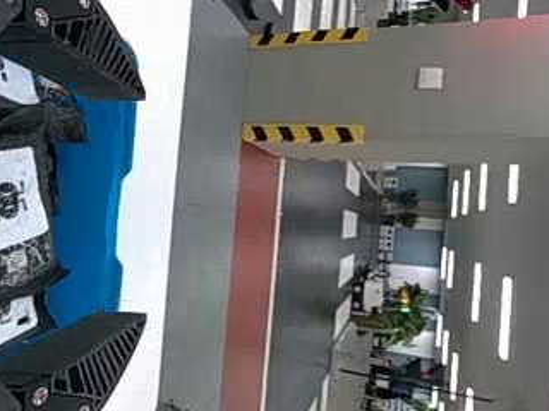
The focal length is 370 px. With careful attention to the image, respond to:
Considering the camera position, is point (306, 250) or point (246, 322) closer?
point (246, 322)

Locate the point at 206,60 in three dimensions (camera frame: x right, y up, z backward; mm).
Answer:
(-369, 792, -2029)

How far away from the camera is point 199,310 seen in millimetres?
2142

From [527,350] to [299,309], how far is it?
9.680 ft

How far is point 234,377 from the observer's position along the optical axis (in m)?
2.899

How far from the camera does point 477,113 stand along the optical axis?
2.012 metres

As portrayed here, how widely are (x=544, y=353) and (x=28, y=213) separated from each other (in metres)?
5.233

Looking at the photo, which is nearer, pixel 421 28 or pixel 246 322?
pixel 421 28

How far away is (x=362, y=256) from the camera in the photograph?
985.9 cm

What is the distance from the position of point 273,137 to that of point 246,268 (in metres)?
1.097

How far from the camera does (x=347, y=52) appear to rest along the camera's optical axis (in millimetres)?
2288

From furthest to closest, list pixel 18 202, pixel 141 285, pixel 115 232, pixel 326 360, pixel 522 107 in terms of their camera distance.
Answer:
pixel 326 360 > pixel 522 107 > pixel 141 285 > pixel 115 232 > pixel 18 202

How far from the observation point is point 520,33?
1976 millimetres

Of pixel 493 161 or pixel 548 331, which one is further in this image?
pixel 548 331

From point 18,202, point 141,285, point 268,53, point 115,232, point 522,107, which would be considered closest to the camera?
point 18,202

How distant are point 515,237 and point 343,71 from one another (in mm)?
4710

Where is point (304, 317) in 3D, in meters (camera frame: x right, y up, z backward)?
(0.373, -1.396, -4.622)

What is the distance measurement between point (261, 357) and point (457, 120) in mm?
2561

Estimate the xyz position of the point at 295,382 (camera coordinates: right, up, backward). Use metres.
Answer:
(0.256, -2.124, -4.440)

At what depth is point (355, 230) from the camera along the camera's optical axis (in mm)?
8481

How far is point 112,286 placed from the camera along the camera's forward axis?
0.344 m

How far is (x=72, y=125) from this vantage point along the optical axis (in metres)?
0.301

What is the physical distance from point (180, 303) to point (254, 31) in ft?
6.235
